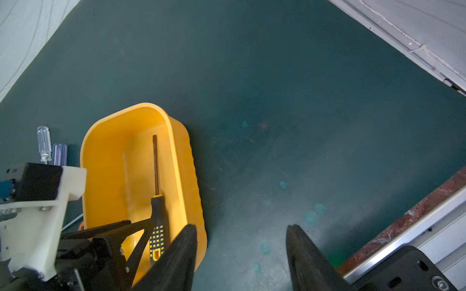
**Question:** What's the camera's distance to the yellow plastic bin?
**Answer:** 30.5 centimetres

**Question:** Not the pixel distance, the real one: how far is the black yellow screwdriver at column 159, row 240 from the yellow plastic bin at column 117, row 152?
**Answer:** 16.9 centimetres

